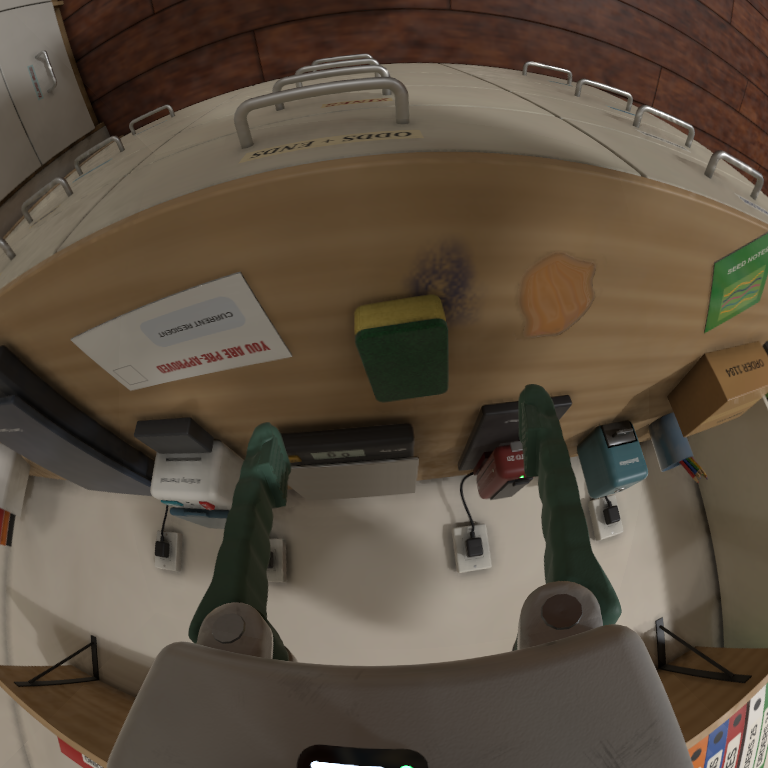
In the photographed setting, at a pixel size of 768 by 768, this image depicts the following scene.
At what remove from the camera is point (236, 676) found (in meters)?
0.041

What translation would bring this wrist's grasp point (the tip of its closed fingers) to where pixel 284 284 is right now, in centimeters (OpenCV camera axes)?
(-7.6, -9.3, 4.4)

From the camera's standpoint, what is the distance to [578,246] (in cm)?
20.0

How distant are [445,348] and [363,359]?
60 millimetres

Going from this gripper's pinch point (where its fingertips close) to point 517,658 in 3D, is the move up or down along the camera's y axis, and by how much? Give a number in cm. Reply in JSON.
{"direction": "down", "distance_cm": 2.0}

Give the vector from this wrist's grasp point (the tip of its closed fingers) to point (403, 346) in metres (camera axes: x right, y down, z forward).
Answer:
(0.006, -0.051, 0.062)

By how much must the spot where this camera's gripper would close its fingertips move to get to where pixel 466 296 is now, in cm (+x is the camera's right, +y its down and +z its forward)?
(5.3, -9.0, 6.6)

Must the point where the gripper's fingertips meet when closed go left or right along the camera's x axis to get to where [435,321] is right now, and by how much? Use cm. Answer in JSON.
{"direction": "right", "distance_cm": 2.6}

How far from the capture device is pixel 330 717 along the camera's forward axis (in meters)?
0.034

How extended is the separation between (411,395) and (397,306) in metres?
0.091

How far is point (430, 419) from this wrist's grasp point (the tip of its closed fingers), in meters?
0.247

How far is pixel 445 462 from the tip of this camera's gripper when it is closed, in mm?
424

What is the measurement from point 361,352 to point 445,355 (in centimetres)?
6.3

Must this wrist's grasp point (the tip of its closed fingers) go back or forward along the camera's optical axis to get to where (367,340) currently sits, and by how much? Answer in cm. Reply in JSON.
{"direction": "forward", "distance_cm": 5.3}

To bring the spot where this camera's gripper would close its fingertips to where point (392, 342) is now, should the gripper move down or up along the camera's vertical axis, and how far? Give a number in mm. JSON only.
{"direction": "up", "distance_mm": 54}

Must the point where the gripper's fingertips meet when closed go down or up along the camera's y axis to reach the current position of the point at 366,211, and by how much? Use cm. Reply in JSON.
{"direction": "up", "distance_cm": 12.4}

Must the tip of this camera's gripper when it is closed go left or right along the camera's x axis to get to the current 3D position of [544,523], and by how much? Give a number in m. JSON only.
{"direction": "right", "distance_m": 0.046}

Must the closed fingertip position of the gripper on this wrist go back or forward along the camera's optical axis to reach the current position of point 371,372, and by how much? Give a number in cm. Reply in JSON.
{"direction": "forward", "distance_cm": 8.6}

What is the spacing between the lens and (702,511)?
54.4 centimetres

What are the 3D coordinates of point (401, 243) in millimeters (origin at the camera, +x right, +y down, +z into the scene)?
(11, -88, 199)
